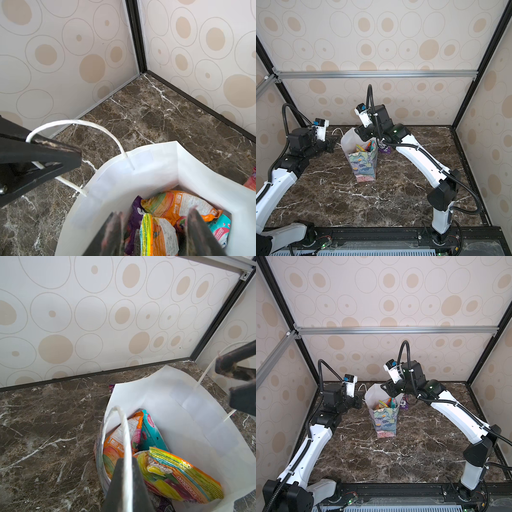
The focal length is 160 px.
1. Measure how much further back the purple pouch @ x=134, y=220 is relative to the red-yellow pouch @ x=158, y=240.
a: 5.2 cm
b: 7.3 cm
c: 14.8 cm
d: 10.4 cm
b
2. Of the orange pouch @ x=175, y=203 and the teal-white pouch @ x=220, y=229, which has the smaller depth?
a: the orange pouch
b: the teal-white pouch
b
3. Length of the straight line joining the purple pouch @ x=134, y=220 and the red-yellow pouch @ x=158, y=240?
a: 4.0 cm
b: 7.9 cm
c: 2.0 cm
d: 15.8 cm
b
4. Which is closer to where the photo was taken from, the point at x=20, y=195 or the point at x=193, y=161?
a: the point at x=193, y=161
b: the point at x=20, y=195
b
